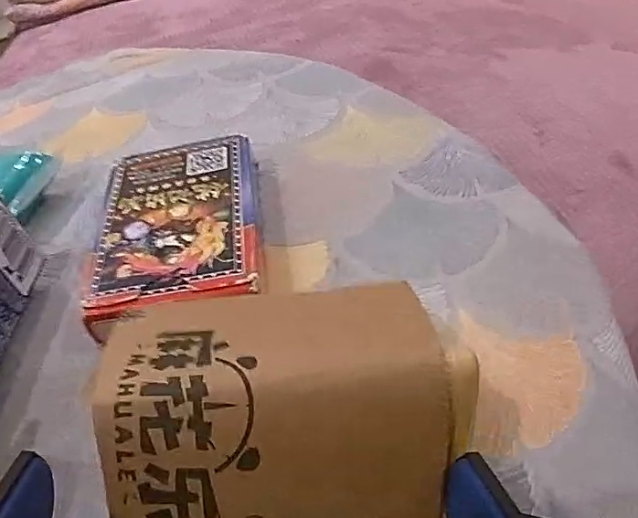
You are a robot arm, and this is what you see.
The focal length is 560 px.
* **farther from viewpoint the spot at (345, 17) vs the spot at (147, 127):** the spot at (345, 17)
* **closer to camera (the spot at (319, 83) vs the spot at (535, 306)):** the spot at (535, 306)
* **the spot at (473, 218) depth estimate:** 20.8cm
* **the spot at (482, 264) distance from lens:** 19.0cm
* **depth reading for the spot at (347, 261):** 19.8cm
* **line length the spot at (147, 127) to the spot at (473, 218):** 17.1cm
